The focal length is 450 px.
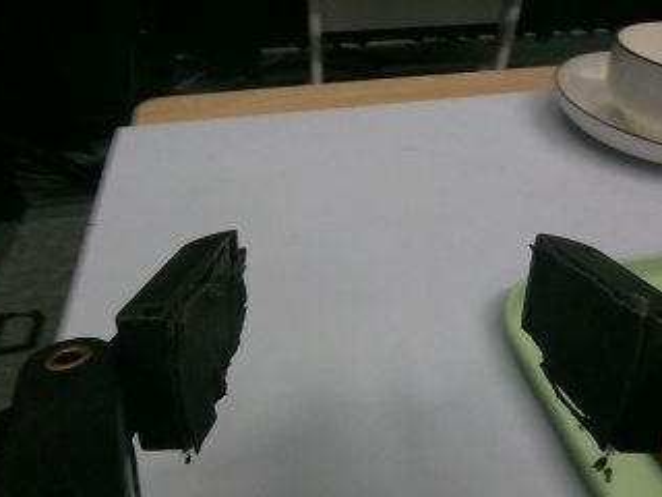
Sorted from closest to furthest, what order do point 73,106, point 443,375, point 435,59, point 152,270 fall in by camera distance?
1. point 443,375
2. point 152,270
3. point 73,106
4. point 435,59

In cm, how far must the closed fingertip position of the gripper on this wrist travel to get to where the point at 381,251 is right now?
15.8

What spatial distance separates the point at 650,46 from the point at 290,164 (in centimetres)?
31.0

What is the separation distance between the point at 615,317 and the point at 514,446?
137 mm

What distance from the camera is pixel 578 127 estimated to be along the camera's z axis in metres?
0.38

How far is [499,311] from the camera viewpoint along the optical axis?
0.778 ft

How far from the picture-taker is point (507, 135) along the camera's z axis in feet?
1.21

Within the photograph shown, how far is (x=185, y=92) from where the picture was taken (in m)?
1.80

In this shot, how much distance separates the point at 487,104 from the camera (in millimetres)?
410

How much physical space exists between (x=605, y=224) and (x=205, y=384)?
292 mm

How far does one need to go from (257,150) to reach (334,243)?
12.1cm

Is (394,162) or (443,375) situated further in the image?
(394,162)

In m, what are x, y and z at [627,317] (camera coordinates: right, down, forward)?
(0.048, 0.011, 0.071)

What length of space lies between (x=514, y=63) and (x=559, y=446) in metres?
2.19

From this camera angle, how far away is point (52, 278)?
1.13 metres

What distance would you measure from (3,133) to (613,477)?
4.561 ft

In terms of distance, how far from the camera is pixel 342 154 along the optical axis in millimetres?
348

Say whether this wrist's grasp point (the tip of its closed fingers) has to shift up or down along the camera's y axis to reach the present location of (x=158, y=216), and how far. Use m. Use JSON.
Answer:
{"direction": "up", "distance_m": 0.028}

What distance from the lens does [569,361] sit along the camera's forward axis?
85 millimetres

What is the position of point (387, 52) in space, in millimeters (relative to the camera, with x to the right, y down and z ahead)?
(270, -921, 2104)

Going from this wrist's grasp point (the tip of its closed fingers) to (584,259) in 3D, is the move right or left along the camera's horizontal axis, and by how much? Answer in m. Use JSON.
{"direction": "right", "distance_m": 0.037}

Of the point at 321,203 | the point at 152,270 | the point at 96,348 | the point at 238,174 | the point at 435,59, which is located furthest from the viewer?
the point at 435,59

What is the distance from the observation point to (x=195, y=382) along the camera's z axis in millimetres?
76

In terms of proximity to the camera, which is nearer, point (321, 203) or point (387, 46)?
point (321, 203)

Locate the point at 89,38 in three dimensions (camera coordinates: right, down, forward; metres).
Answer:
(-0.645, -0.563, 1.213)

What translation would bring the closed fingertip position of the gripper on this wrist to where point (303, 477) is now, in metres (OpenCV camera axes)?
(-0.024, 0.084, 0.065)
